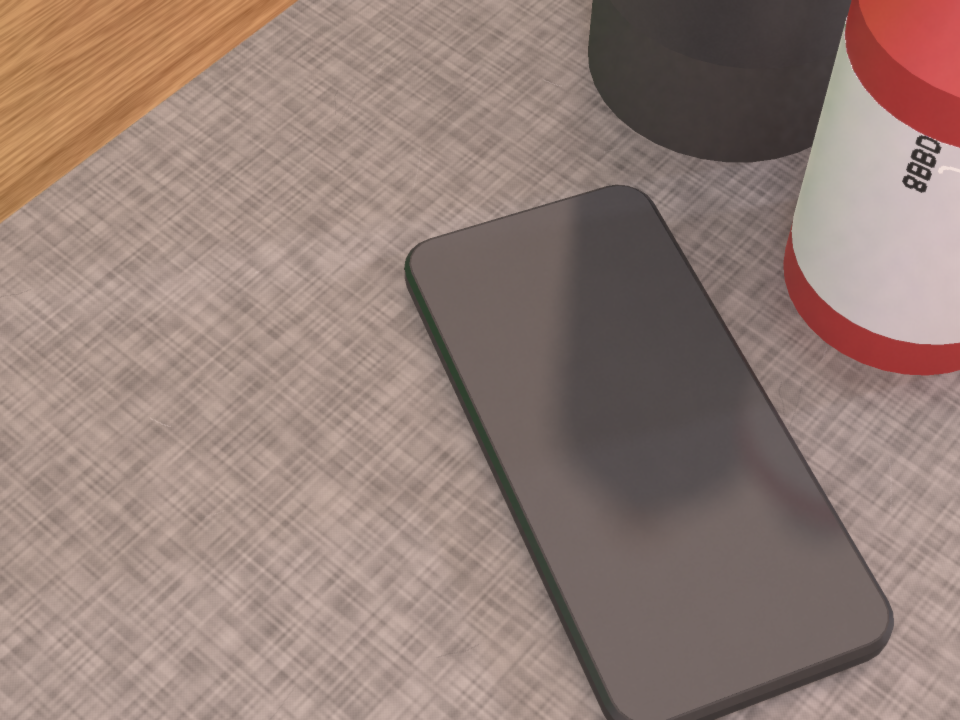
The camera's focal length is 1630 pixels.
Does the spot at 831,527 sit beyond the 8.5 inches mark from the camera?
[A] No [B] Yes

[B]

From where this photo was taken, how far away is the phone near 643,461?
[A] 16.8 inches [B] 10.4 inches

[A]

Tell me how far it is between the phone near 643,461 and the spot at 789,660.
[A] 1.6 inches [B] 4.0 inches [C] 6.3 inches [D] 2.5 inches

[D]

what's the gap in depth from the spot at 819,42 to the spot at 583,1
[A] 0.7 inches [B] 1.5 inches [C] 6.0 inches [D] 3.0 inches

[D]

Relative to the camera, is the spot at 789,660 nearer than the spot at 309,172?
[A] No [B] Yes

[B]

Does the spot at 257,513 sit beyond the 20 inches mark from the camera?
[A] No [B] Yes

[A]

Give me the range from the camera to the spot at 857,629.
[A] 47.0 inches [B] 15.8 inches [C] 9.1 inches [D] 27.2 inches

[B]

